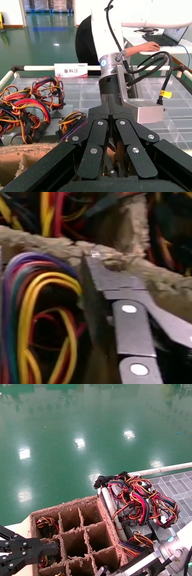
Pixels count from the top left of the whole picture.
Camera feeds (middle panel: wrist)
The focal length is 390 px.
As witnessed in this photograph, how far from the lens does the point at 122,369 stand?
0.086 meters

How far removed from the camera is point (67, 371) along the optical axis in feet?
0.653

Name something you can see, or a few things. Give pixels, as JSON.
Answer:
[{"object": "wire coil", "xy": [42, 331]}]

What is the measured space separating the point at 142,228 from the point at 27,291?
2.75 inches

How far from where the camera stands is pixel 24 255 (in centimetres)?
18.1

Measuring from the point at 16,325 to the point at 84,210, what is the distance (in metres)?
0.083

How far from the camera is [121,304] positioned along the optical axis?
109 mm

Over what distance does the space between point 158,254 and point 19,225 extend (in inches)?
3.86

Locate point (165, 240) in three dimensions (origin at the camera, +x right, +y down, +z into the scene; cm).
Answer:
(4.2, -3.0, 25.5)

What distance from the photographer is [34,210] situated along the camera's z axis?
0.641 ft

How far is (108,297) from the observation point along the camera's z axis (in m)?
0.112

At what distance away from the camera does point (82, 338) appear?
0.210 m

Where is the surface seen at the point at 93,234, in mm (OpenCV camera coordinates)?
(-2, -31, 224)

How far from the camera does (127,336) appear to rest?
9.6cm
